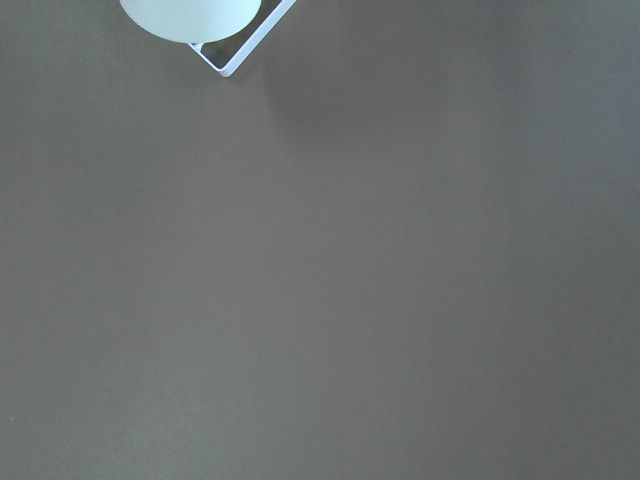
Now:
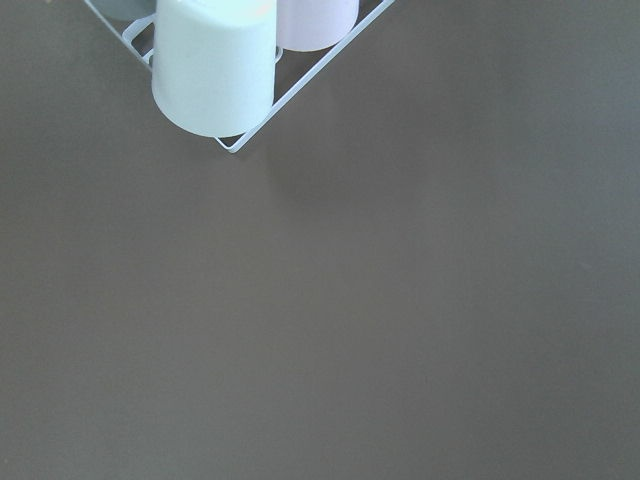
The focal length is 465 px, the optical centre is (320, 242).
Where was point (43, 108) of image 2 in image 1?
[16, 40]
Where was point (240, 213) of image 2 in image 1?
[238, 146]
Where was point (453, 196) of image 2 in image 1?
[484, 113]
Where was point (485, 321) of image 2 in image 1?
[523, 257]
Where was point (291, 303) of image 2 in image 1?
[300, 245]
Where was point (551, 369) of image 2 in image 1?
[601, 309]
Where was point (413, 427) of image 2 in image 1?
[441, 377]
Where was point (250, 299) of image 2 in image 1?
[255, 242]
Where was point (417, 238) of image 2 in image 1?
[442, 165]
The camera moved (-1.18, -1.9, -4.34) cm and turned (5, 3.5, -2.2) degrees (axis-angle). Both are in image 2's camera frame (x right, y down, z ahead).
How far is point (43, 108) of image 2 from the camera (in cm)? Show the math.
Same point in image 1: (16, 40)
Lens distortion: small
With the camera's turn undone = (16, 40) rotated by (-5, -3.5, 2.2) degrees = (-7, 67)
Parallax in x = -7 − 43 = -50 px
Pixels from centre = -7 − 320 = -327 px
Depth = (focal length × move right − pixels from centre × move ahead) ÷ parallax = (465 × (-1.18) − (-327) × (-4.34)) ÷ (-50) = (-548.7 − 1419.18) ÷ (-50) = -1967.88 ÷ (-50) = 39.4 cm
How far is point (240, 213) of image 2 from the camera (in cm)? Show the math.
Same point in image 1: (238, 146)
Lens distortion: small
With the camera's turn undone = (238, 146) rotated by (-5, -3.5, 2.2) degrees = (213, 183)
Parallax in y = 183 − 213 = -30 px
Pixels from centre = 183 − 242 = -59 px
Depth = (focal length × move down − pixels from centre × move ahead) ÷ parallax = (465 × (-1.9) − (-59) × (-4.34)) ÷ (-30) = (-883.5 − 256.06) ÷ (-30) = -1139.56 ÷ (-30) = 38.0 cm
